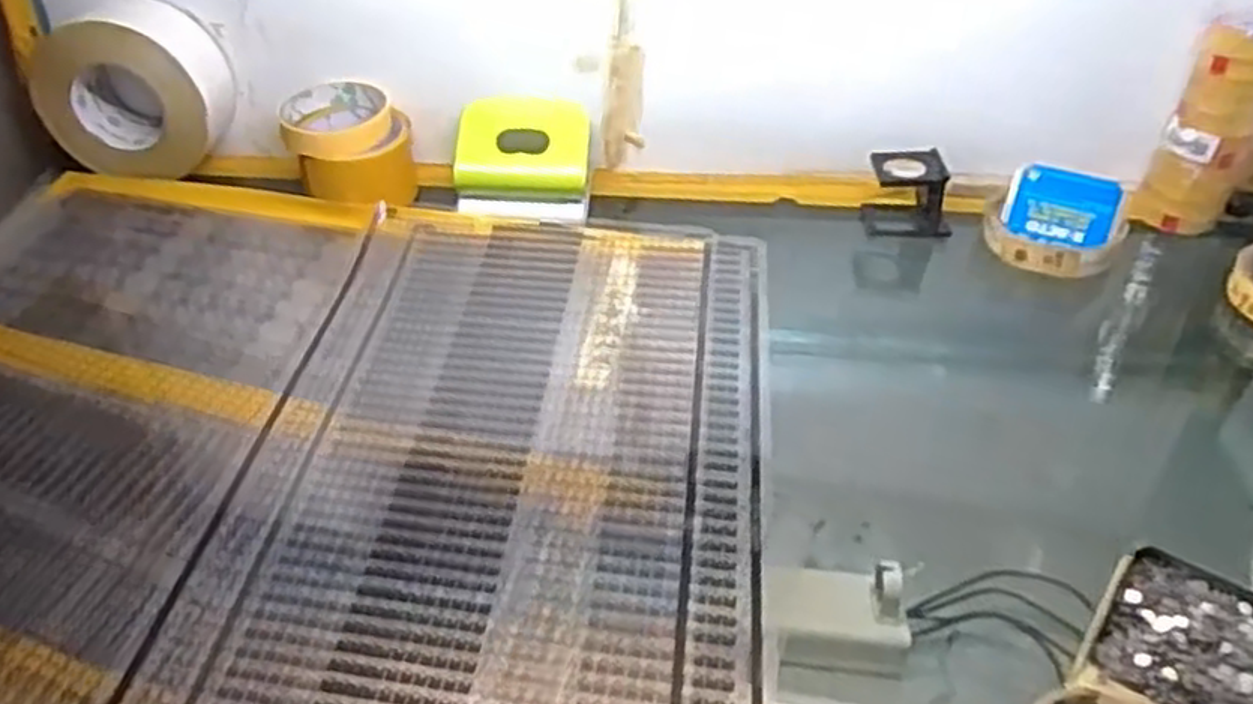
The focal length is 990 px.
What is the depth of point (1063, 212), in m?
0.646
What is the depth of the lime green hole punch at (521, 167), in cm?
73.8
